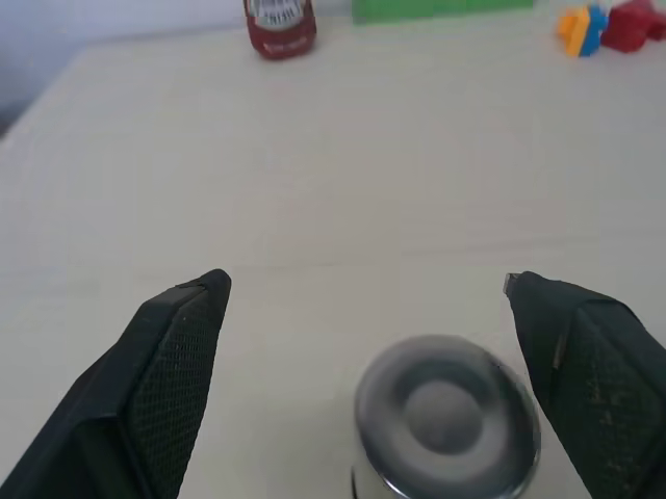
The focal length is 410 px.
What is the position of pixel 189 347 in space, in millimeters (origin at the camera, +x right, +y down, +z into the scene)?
(-26, 18, 76)

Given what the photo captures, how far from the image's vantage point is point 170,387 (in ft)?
0.221

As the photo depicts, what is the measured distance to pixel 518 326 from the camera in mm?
94

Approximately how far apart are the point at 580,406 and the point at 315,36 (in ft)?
1.554

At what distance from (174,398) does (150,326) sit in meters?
0.013

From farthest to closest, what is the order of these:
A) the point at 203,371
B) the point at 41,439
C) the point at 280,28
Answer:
the point at 280,28 > the point at 203,371 > the point at 41,439

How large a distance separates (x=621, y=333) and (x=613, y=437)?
1.6cm

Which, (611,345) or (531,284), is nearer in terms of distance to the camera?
(611,345)

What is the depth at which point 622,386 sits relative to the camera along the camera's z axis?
0.061m

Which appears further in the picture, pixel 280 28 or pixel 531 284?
pixel 280 28

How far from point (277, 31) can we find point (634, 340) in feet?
1.403

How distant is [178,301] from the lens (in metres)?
0.076

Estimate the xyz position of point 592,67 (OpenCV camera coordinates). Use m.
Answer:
(0.221, -0.158, 0.345)

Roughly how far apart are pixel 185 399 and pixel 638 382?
0.072 metres

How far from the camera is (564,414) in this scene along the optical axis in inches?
2.98

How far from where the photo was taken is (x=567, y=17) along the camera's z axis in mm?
351

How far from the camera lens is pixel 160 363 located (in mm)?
64

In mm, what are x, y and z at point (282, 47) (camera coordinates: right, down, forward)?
(-51, -208, 416)

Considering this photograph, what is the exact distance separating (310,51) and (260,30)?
5.6 cm

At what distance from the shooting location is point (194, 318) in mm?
79

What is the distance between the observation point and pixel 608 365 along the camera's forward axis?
0.209 ft

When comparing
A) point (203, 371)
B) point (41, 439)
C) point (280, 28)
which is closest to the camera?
point (41, 439)

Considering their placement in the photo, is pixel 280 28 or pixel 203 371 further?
pixel 280 28
